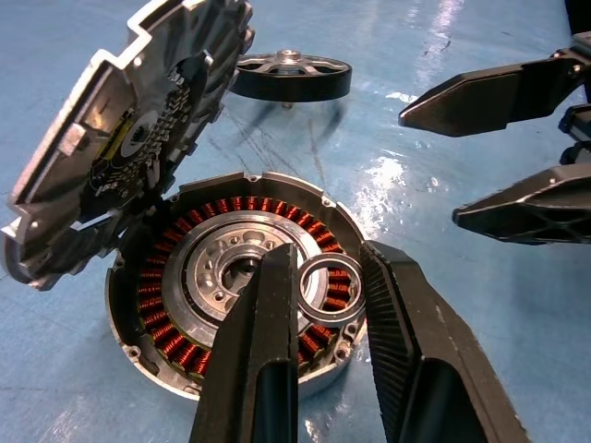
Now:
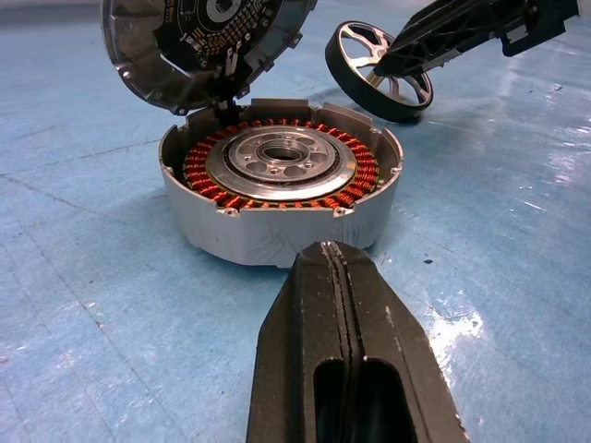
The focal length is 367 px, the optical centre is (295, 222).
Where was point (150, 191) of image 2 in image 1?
[93, 328]
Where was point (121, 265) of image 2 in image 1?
out of view
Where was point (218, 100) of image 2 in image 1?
[145, 211]
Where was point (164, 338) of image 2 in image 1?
out of view
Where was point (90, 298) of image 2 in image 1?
out of view
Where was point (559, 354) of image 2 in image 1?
[524, 396]
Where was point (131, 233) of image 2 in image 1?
[100, 403]
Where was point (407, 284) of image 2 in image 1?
hidden
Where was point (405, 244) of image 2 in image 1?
hidden
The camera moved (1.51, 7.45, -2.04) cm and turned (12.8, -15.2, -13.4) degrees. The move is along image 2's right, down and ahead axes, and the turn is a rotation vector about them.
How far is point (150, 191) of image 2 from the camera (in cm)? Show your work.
Match in image 1: (93, 328)
Lens distortion: small
Without the rotation = (93, 328) rotated by (-12.8, 15.2, 13.4) degrees = (169, 367)
Parallax in y = 367 − 191 = 176 px
Pixels from centre = 367 − 222 = 145 px
Depth = (focal length × move down − pixels from centre × move ahead) / parallax = (367 × 7.45 − 145 × (-2.04)) / 176 = (2734.15 − (-295.8)) / 176 = 3029.95 / 176 = 17.2 cm
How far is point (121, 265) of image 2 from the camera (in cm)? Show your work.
Match in image 1: out of view, so can't triangulate
Estimated depth ≈ 13.3 cm
